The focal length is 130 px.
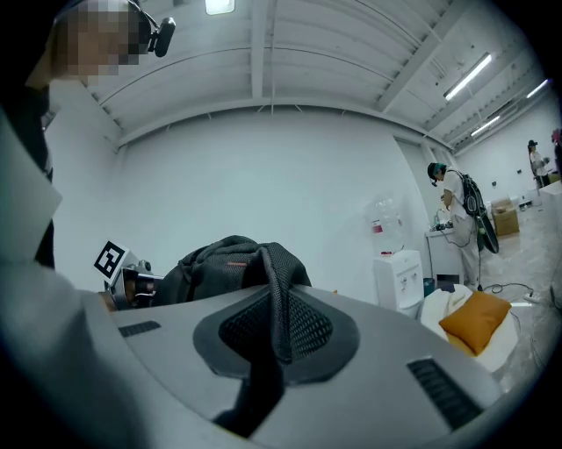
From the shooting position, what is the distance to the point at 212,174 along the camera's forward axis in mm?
1128

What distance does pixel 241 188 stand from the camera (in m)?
1.13

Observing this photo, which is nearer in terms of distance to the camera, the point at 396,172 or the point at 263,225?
the point at 263,225

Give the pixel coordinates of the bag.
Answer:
(214, 264)

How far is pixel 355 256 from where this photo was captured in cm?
111.1

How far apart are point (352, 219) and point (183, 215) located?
5.115ft

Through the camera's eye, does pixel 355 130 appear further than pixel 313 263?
Yes

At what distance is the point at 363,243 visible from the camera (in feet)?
3.76

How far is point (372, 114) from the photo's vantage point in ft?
4.86

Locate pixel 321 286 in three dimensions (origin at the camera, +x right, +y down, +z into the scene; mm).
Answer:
(334, 547, 1025)

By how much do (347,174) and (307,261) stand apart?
0.99m

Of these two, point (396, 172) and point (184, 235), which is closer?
point (184, 235)

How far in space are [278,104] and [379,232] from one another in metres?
1.78

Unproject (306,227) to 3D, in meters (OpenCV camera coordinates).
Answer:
(0.204, 0.052, 1.118)

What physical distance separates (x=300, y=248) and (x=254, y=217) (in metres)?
0.47

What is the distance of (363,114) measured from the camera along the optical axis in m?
1.65

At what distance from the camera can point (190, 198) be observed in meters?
1.06

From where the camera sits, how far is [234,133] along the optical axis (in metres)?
1.25
